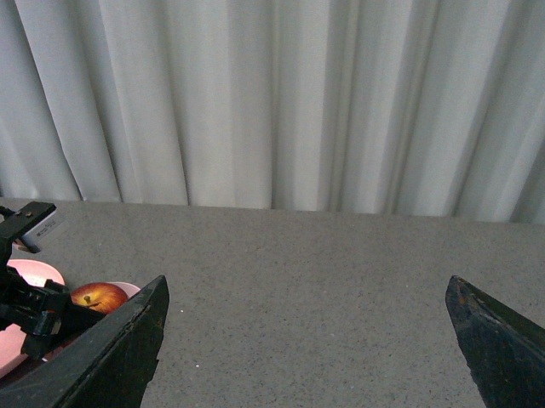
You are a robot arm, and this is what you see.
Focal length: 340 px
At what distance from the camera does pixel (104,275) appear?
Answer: Approx. 53.2 centimetres.
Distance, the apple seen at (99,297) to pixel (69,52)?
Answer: Approx. 41.6 centimetres.
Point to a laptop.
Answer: I can't spot any laptop.
